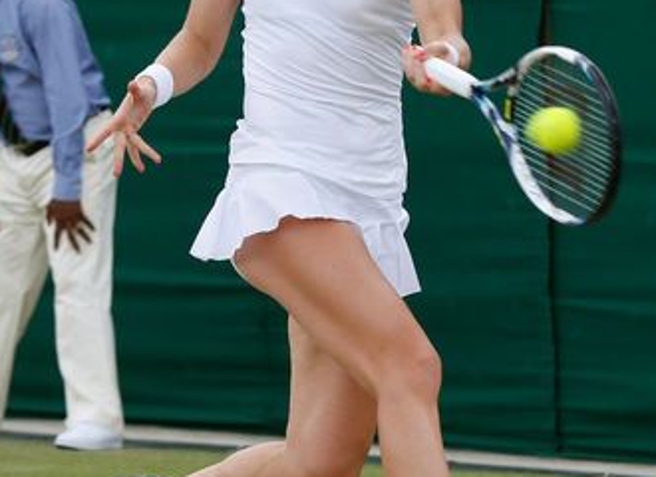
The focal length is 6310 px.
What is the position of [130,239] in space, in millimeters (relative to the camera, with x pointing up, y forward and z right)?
(-4, 25549, -800)

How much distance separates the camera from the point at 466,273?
78.2 feet

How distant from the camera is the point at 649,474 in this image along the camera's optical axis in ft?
74.5

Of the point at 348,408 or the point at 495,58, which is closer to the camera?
the point at 348,408

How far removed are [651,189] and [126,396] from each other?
11.3ft

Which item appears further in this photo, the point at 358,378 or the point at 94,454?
the point at 94,454

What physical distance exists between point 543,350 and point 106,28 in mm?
2900

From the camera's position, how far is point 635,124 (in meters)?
23.0

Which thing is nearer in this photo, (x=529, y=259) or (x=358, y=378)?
(x=358, y=378)

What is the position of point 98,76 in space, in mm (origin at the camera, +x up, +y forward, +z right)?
(620, 24154, -879)

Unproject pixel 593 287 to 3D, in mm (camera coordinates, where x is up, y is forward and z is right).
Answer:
(-179, 23250, 977)

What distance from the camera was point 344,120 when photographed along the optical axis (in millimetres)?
13725

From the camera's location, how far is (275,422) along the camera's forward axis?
2483cm

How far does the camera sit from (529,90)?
13.6 metres

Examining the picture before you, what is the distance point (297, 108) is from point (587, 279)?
31.5 ft

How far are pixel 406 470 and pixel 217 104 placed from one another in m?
12.0

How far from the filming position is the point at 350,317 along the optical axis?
13.2 m

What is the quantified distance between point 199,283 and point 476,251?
1.74 meters

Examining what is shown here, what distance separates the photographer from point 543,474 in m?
22.9

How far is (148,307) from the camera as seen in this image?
2547 centimetres

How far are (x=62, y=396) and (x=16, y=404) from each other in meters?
0.31
